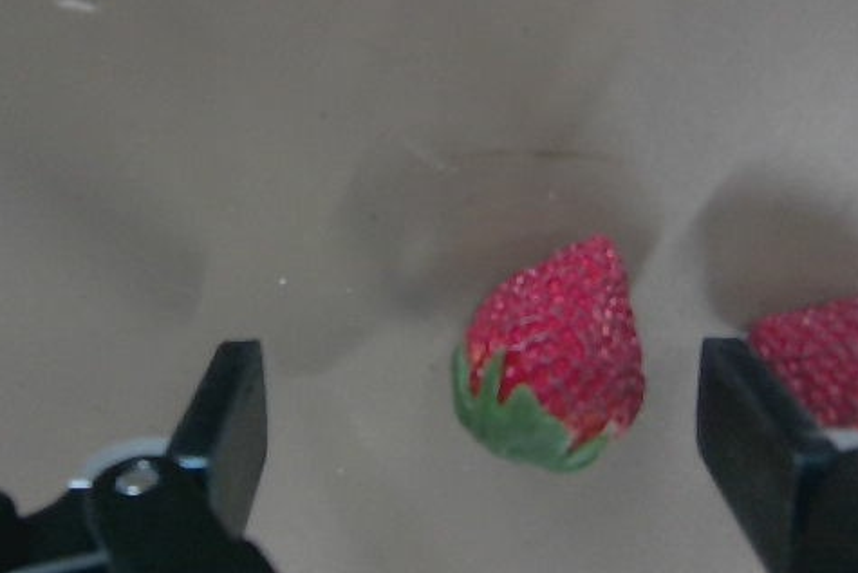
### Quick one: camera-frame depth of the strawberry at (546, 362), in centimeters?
Around 13.0 cm.

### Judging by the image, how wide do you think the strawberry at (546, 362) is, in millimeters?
30 mm wide.

